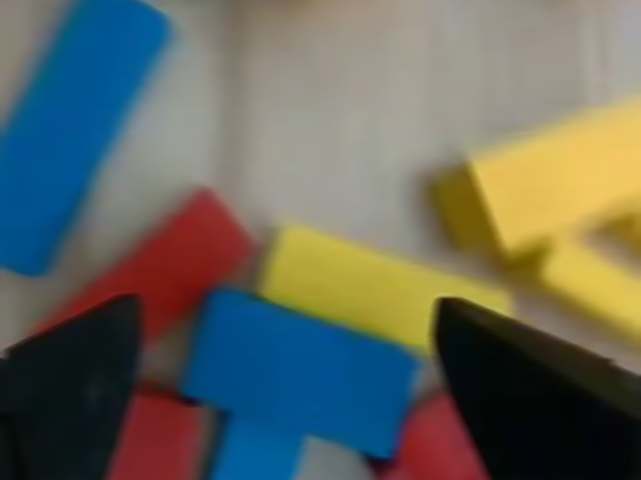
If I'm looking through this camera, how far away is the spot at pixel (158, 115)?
Approximately 0.168 m.
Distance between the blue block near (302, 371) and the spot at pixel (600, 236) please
Approximately 0.114 m.
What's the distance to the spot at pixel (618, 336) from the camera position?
Approximately 0.193 m.
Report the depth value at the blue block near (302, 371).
Approximately 0.146 m.
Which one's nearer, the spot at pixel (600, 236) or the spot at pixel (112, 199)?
The spot at pixel (112, 199).
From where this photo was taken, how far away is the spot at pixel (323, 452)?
Approximately 0.175 m.
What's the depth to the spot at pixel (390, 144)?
Approximately 0.182 m.
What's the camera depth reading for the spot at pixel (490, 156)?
Approximately 0.156 m.
